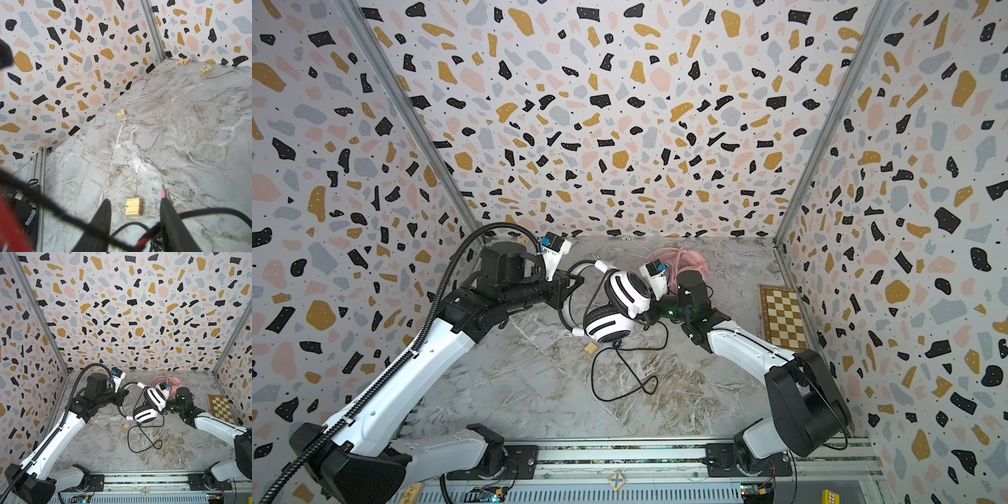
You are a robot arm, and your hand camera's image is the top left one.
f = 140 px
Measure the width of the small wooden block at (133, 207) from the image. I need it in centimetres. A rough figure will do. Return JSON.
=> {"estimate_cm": 3}
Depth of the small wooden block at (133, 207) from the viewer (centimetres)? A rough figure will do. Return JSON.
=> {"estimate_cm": 29}
